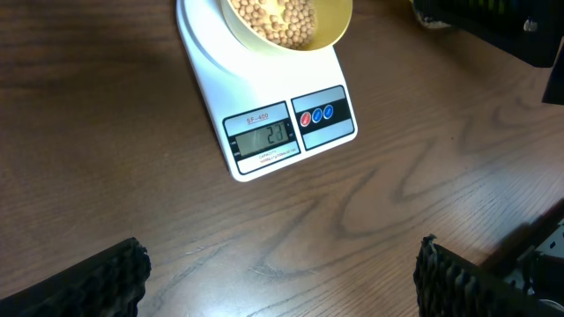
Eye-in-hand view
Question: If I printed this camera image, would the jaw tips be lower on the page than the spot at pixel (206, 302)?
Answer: No.

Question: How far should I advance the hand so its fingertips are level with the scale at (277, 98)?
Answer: Close to 209 mm.

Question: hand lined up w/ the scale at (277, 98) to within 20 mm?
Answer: yes

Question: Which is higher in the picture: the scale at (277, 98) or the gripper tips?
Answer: The scale at (277, 98) is higher in the picture.

